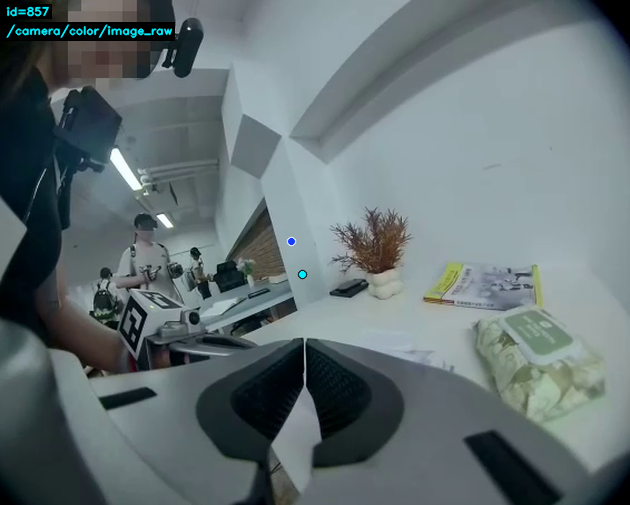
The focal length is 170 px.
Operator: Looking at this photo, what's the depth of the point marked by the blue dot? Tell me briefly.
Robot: Roughly 87.1 cm.
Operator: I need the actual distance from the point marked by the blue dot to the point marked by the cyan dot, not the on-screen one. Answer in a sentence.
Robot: The distance is about 18.4 cm.
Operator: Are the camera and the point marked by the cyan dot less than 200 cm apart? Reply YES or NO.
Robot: YES.
